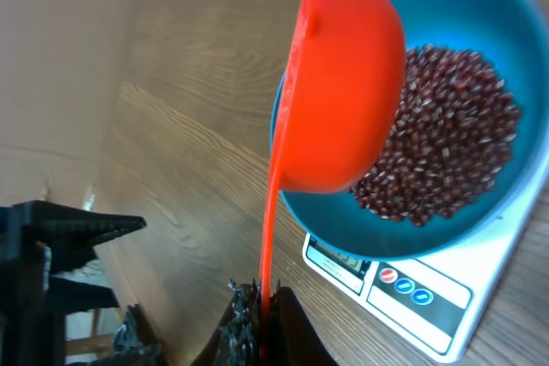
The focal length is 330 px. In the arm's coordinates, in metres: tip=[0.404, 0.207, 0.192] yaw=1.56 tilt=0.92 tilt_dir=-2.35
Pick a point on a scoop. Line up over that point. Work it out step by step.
Scoop: pixel (345, 70)
Spot straight below the gripper: (455, 263)
Offset right in the picture ≈ 0.023 m (measured parallel to the ground, though from here the point appears left of the landing spot)
Offset up in the picture ≈ 0.063 m
Picture right, in the arm's axes = (cos(yaw), sin(yaw)) = (cos(1.56), sin(1.56)) = (0.011, 1.000)
Picture up, in the arm's axes = (-sin(yaw), cos(yaw)) = (-1.000, 0.011)
Move = offset right * picture right + offset up * picture up = 0.023 * (0.011, 1.000) + 0.063 * (-1.000, 0.011) = (-0.063, 0.024) m
New position = tip + move = (0.404, 0.207) + (-0.063, 0.024) = (0.341, 0.231) m
Distance to move = sqrt((-0.063)^2 + 0.024^2) = 0.067 m
Already lined up (within 0.02 m)? 0.067 >= 0.02, so no
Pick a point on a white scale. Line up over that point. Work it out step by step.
White scale: pixel (424, 294)
Spot straight below the gripper: (455, 263)
Offset right in the picture ≈ -0.024 m
Offset up in the picture ≈ -0.024 m
Picture right, in the arm's axes = (cos(yaw), sin(yaw)) = (cos(1.56), sin(1.56)) = (0.011, 1.000)
Picture up, in the arm's axes = (-sin(yaw), cos(yaw)) = (-1.000, 0.011)
Move = offset right * picture right + offset up * picture up = -0.024 * (0.011, 1.000) + (-0.024) * (-1.000, 0.011) = (0.024, -0.024) m
New position = tip + move = (0.404, 0.207) + (0.024, -0.024) = (0.428, 0.183) m
Distance to move = sqrt(0.024^2 + (-0.024)^2) = 0.034 m
Already lined up (within 0.02 m)? 0.034 >= 0.02, so no
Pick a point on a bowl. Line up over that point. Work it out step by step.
Bowl: pixel (494, 26)
Spot straight below the gripper: (455, 263)
Offset right in the picture ≈ 0.042 m
Offset up in the picture ≈ 0.132 m
Picture right, in the arm's axes = (cos(yaw), sin(yaw)) = (cos(1.56), sin(1.56)) = (0.011, 1.000)
Picture up, in the arm's axes = (-sin(yaw), cos(yaw)) = (-1.000, 0.011)
Move = offset right * picture right + offset up * picture up = 0.042 * (0.011, 1.000) + 0.132 * (-1.000, 0.011) = (-0.132, 0.043) m
New position = tip + move = (0.404, 0.207) + (-0.132, 0.043) = (0.272, 0.250) m
Distance to move = sqrt((-0.132)^2 + 0.043^2) = 0.139 m
Already lined up (within 0.02 m)? 0.139 >= 0.02, so no
